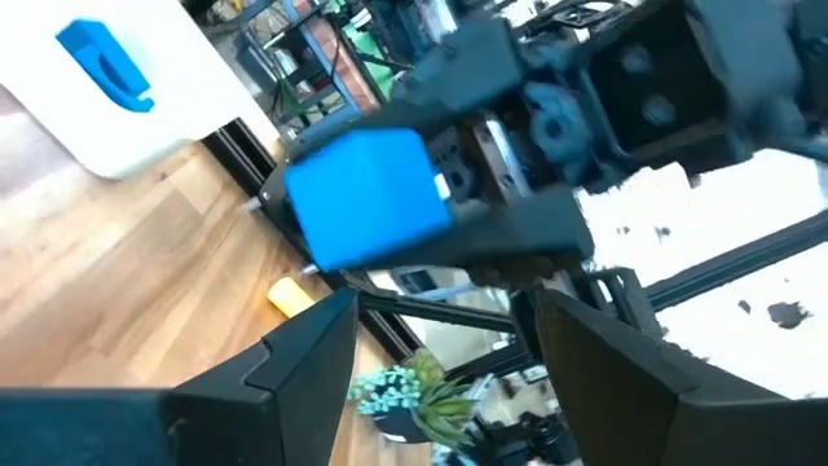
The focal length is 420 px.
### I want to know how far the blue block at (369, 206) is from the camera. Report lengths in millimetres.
108

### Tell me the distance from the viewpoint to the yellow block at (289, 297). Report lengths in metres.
0.443

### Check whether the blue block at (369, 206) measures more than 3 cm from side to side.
Yes

